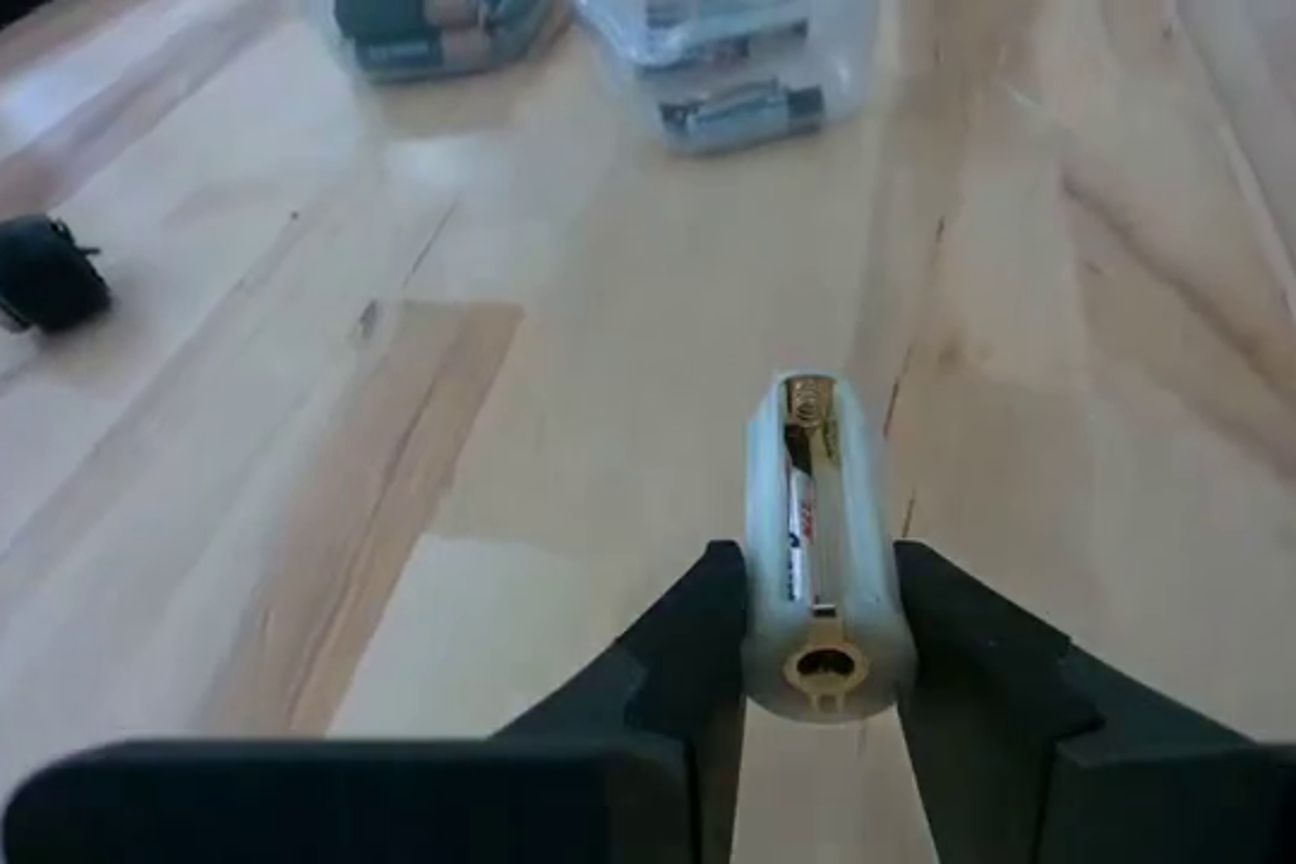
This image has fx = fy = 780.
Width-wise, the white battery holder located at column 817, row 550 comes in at 19 mm.
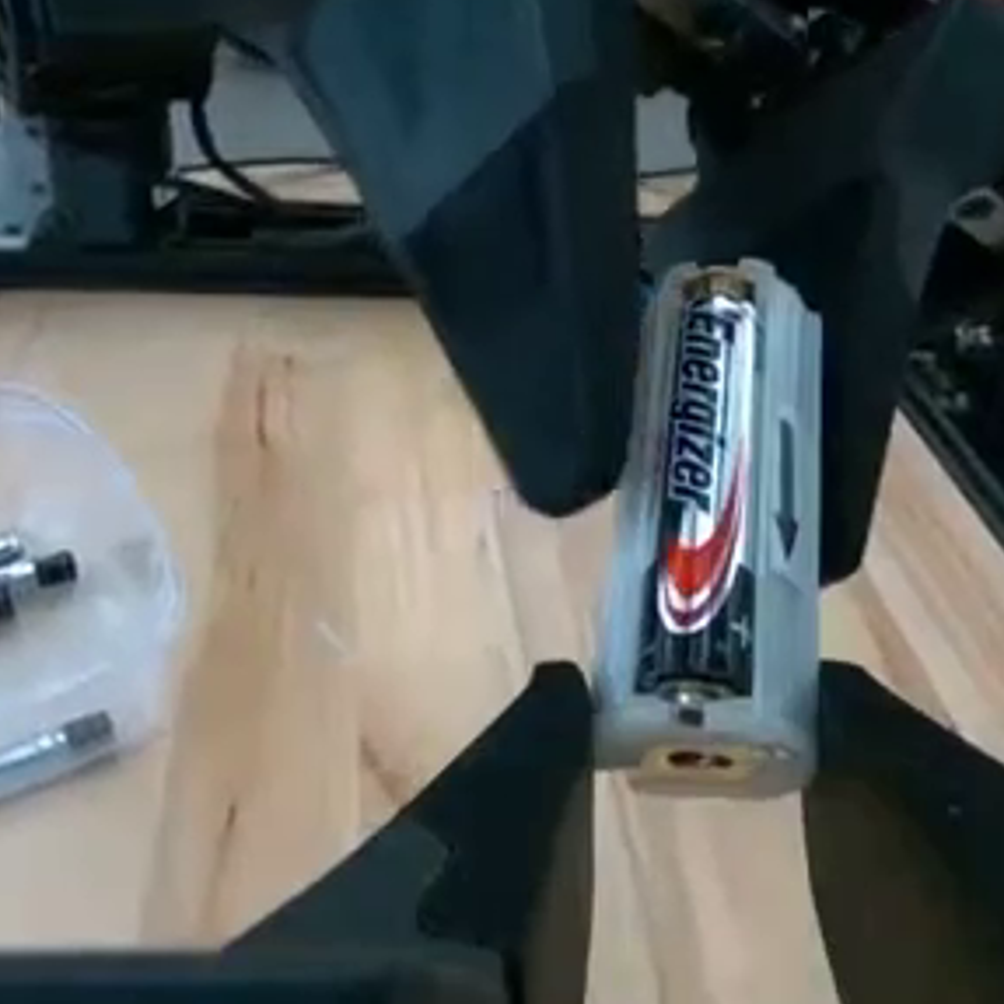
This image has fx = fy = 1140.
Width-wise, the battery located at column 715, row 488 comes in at 20 mm.
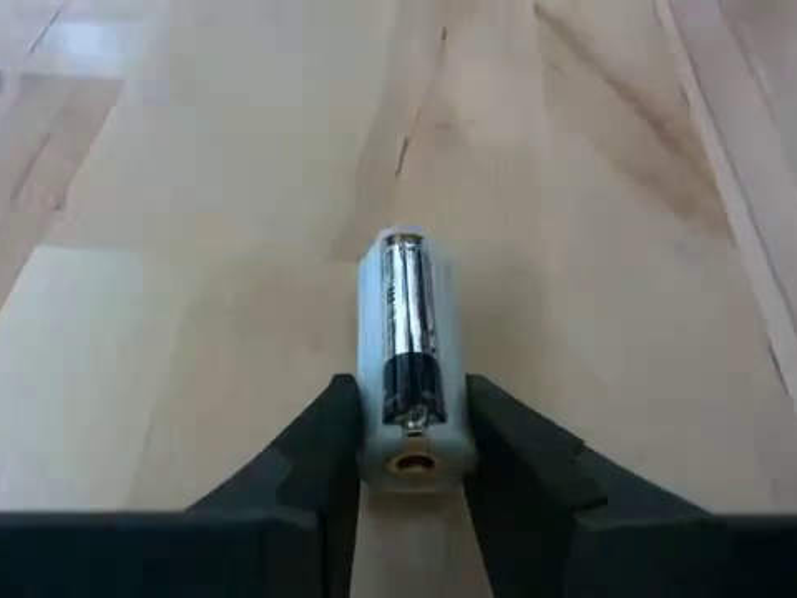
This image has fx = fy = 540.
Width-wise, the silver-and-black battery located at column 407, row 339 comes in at 19 mm.
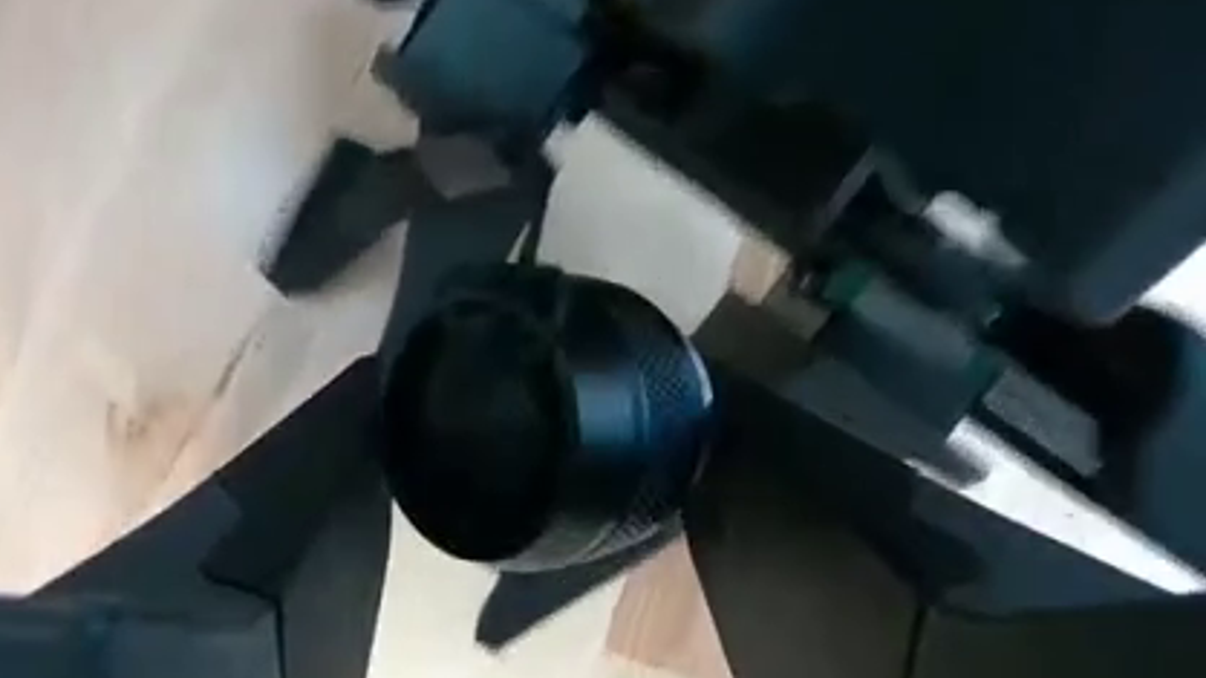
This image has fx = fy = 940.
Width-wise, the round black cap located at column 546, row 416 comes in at 32 mm.
